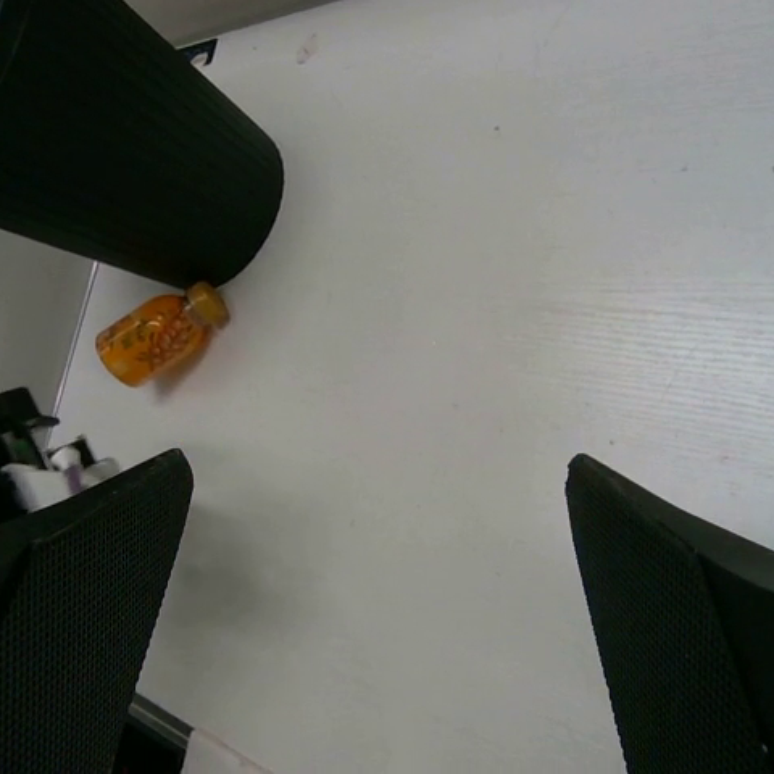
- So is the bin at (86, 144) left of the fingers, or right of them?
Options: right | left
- left
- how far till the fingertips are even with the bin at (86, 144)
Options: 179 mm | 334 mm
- 334 mm
